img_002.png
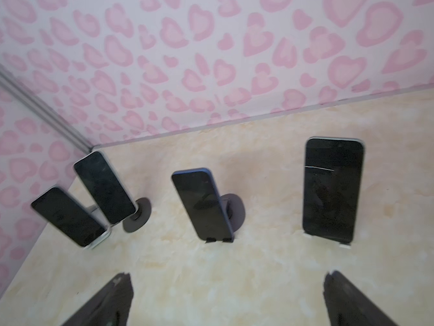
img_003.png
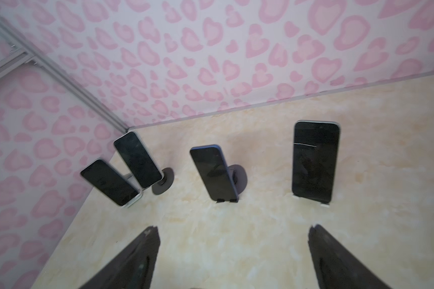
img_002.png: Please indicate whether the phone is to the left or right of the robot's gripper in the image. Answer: Right.
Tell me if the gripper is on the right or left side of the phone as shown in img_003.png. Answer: Left.
